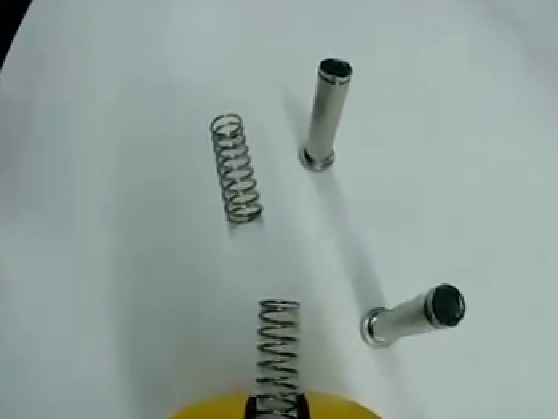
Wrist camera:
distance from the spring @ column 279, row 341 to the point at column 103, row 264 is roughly 0.084 meters
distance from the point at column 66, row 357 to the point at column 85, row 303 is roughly 0.027 meters
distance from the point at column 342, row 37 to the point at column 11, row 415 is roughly 0.291 meters
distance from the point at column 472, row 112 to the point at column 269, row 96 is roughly 0.128 meters
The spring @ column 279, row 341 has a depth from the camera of 0.125 meters.
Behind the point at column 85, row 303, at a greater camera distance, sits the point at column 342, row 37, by 0.081 meters.
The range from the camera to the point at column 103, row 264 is 0.135 meters.
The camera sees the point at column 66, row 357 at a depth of 0.116 meters.
